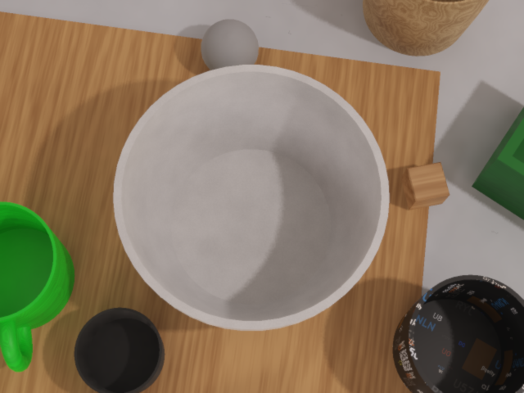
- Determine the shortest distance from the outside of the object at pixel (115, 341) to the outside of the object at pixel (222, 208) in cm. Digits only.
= 2
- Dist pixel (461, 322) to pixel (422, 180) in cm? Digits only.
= 9
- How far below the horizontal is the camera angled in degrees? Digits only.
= 74
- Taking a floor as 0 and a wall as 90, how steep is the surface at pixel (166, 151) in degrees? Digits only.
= 73
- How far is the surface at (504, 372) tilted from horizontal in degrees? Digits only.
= 87
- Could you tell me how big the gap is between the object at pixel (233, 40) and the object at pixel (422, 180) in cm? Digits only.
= 13
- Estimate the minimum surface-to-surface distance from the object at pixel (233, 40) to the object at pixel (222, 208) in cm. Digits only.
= 3
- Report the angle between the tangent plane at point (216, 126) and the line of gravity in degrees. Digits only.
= 19
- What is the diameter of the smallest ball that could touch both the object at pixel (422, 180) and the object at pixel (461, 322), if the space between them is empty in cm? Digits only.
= 6
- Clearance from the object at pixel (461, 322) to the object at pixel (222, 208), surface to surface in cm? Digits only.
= 4
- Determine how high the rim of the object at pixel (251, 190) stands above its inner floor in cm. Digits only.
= 8
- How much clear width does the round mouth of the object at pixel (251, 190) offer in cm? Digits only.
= 15
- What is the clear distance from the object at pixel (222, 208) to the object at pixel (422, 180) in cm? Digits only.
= 4
